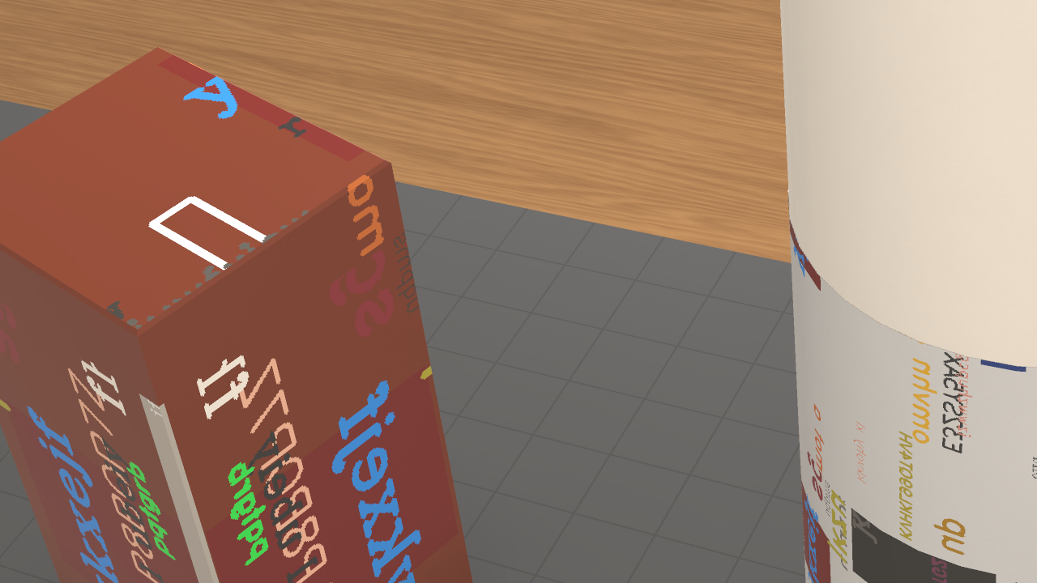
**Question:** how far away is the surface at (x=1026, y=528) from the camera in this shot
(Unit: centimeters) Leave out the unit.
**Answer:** 33.5

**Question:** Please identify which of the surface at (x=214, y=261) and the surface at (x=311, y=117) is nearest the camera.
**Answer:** surface at (x=214, y=261)

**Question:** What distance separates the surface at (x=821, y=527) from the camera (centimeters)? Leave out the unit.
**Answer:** 37.6

